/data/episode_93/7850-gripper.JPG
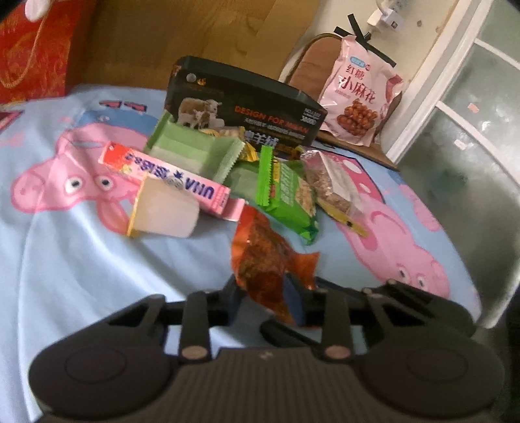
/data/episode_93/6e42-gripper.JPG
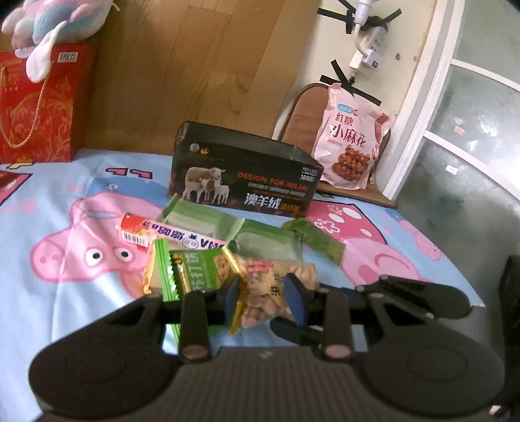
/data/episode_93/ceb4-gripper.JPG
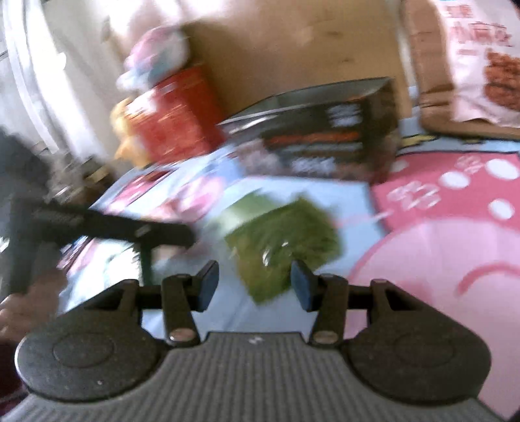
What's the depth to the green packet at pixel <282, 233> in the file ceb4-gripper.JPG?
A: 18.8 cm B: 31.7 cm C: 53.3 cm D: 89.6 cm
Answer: A
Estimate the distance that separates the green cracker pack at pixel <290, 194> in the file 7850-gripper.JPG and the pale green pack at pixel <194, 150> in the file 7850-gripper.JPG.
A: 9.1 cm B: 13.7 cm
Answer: A
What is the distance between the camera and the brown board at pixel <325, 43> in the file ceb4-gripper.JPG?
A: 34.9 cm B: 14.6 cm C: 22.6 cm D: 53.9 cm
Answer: A
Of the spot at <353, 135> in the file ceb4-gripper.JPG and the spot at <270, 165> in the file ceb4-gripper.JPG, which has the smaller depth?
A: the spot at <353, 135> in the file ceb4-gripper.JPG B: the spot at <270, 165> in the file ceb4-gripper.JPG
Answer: A
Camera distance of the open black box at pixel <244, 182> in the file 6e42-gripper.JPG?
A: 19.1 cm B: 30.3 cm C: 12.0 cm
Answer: B
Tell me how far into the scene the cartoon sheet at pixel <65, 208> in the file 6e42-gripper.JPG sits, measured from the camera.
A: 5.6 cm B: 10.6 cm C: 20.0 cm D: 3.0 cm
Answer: C
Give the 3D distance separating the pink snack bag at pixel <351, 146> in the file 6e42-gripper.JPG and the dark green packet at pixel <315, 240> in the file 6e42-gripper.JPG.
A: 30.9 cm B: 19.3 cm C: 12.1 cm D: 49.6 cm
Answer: A
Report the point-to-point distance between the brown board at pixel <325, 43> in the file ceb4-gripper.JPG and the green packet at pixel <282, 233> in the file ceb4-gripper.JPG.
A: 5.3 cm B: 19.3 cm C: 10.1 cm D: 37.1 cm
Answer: D
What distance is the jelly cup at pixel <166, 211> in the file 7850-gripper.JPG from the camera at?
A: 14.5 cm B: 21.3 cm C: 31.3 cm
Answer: A
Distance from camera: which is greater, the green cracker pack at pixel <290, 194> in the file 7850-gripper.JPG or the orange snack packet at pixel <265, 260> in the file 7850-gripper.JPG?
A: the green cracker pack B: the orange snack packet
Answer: A
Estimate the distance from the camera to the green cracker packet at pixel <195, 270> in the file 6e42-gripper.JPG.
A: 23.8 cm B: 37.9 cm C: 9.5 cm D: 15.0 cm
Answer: D
